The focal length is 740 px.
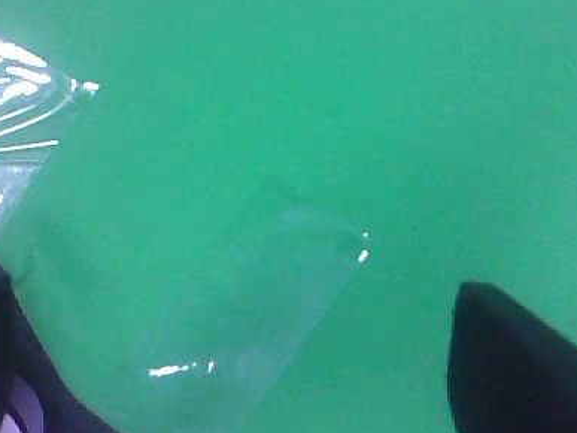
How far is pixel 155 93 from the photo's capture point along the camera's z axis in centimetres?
31.6

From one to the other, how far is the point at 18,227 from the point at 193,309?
0.081 metres

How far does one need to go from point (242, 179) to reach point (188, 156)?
0.025 m

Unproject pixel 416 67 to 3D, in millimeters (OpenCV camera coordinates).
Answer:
(58, -67, 336)

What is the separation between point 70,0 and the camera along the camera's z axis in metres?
0.308

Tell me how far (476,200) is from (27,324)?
203 mm

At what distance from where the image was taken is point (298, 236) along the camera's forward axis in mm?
326

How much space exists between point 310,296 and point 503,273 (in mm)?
86

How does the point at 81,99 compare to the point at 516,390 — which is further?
the point at 81,99

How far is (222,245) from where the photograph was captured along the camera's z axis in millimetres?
321

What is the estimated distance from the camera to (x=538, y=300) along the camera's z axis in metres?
0.345

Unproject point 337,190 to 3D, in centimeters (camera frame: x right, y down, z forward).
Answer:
(2.2, -1.2, 32.9)

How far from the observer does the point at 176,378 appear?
0.318m

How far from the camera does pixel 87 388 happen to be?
0.324 m

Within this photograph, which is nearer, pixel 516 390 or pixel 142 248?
pixel 516 390

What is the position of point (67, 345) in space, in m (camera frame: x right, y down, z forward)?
(-0.094, 0.054, 0.320)

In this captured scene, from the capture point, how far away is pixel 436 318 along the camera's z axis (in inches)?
13.20

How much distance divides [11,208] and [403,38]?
0.187m

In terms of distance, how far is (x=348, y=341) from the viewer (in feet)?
1.077
